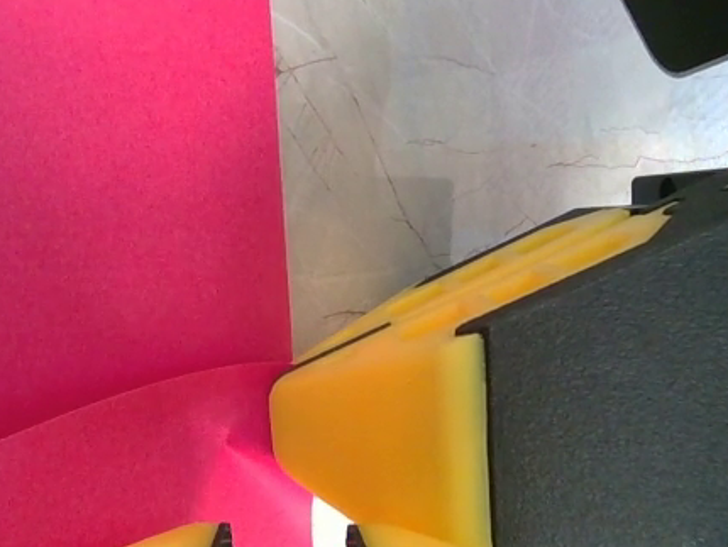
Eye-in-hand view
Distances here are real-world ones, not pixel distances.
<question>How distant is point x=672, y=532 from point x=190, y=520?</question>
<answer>The distance separating point x=190, y=520 and point x=672, y=532 is roughly 70 mm.</answer>
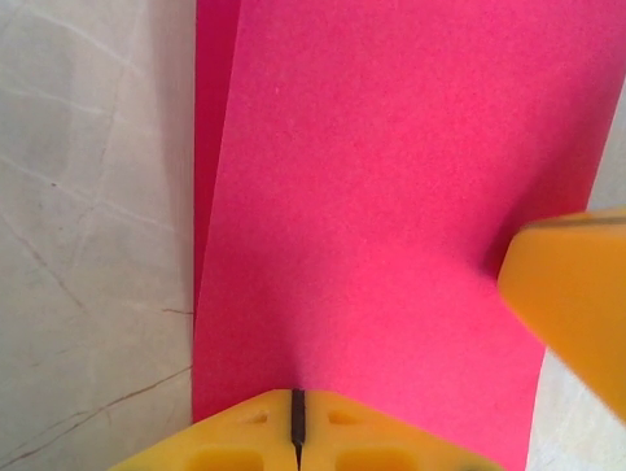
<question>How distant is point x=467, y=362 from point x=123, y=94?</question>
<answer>The distance separating point x=123, y=94 and point x=467, y=362 is roughly 94 mm.</answer>
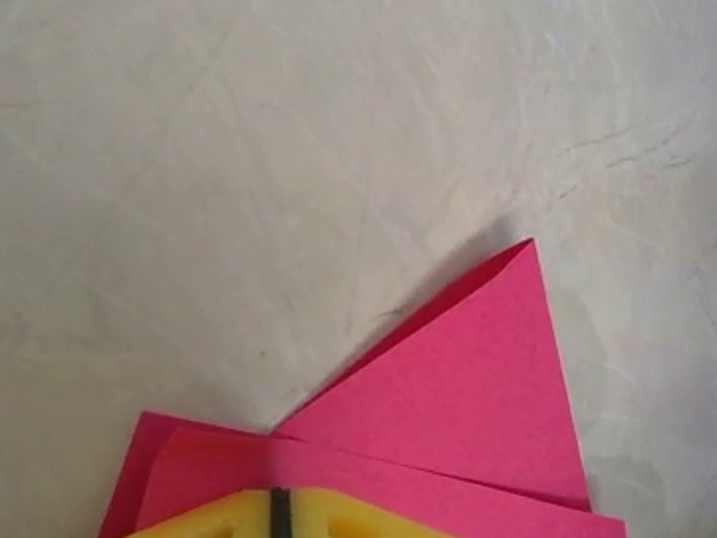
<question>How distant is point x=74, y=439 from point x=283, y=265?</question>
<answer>The distance separating point x=283, y=265 and point x=74, y=439 is roughly 30 mm.</answer>
